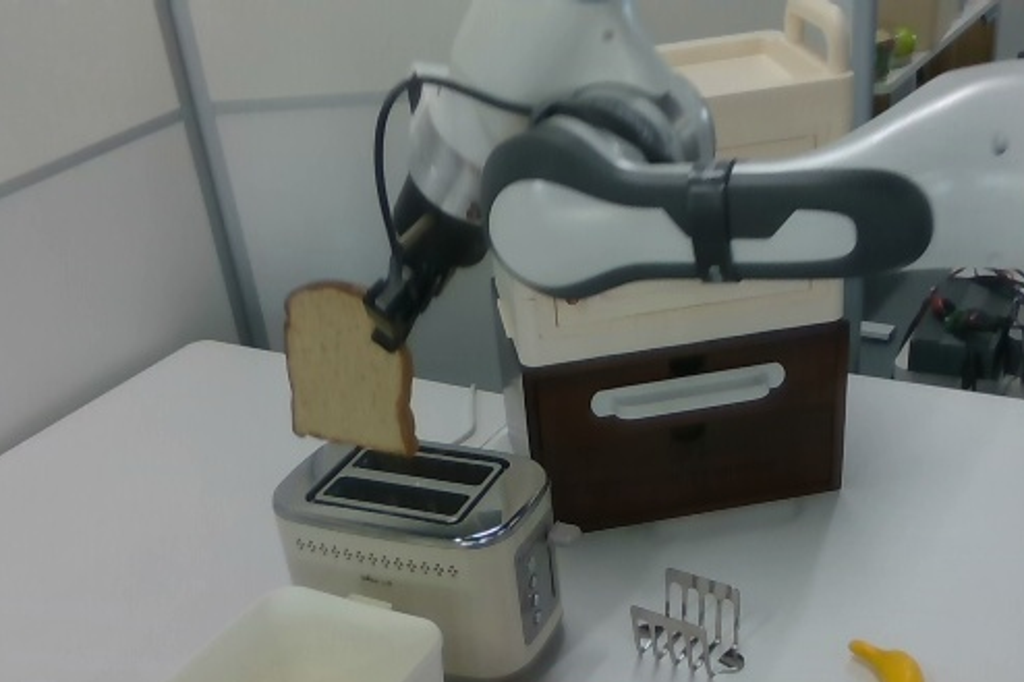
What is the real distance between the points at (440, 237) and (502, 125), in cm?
11.1
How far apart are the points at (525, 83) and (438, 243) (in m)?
0.153
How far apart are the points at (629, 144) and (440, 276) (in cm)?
24.2
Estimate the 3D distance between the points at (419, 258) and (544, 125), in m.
0.194
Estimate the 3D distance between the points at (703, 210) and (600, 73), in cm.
14.2
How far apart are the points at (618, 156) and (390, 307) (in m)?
0.260
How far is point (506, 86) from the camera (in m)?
0.767
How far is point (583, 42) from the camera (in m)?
0.746
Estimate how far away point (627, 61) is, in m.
0.753
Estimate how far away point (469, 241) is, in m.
0.884
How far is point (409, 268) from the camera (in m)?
0.911
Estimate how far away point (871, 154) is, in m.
0.649
